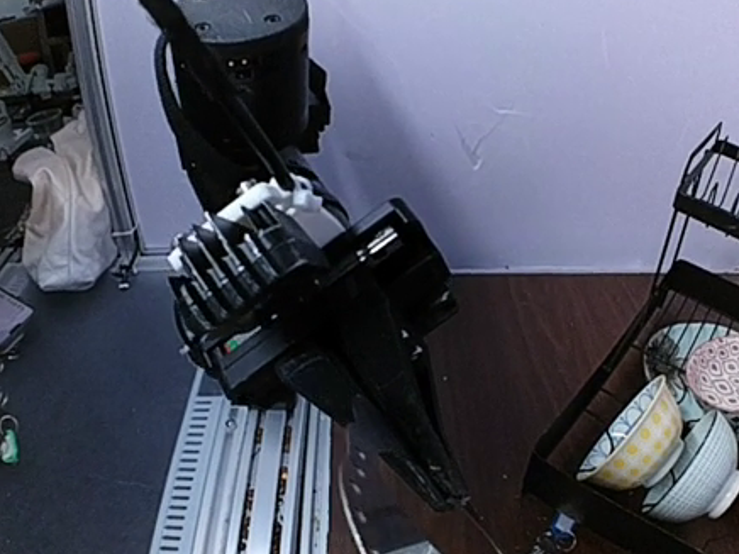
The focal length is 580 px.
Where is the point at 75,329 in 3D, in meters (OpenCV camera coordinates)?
(-0.387, 0.064, 0.689)

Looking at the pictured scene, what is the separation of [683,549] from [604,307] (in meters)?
0.40

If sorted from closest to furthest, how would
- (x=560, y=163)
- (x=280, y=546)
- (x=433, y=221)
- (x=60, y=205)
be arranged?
(x=280, y=546) → (x=60, y=205) → (x=560, y=163) → (x=433, y=221)

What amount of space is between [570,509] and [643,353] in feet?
0.79

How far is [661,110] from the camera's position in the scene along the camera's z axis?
71.4 cm

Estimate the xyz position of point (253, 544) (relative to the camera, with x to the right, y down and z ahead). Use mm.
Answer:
(-104, 230, 456)

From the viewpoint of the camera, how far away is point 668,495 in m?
0.39

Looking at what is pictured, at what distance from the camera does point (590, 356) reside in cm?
63.8

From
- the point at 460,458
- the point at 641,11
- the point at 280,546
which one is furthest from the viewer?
the point at 641,11

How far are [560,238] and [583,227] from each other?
0.04 meters

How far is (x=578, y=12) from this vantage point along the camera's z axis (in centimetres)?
64.4

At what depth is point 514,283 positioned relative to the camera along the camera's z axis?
0.76m

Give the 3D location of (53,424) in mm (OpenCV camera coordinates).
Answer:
(-352, 157, 558)

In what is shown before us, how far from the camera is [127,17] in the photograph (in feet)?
2.09

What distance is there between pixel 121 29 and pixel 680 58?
2.411ft

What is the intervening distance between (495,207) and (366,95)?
24.5 cm

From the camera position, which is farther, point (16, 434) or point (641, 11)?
point (641, 11)

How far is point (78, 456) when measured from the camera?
526 millimetres

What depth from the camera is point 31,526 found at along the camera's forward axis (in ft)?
1.49

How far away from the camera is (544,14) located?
25.49 inches

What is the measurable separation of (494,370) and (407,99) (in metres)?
0.36

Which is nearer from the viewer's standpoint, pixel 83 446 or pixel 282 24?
pixel 282 24

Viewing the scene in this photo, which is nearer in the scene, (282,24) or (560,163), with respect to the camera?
(282,24)
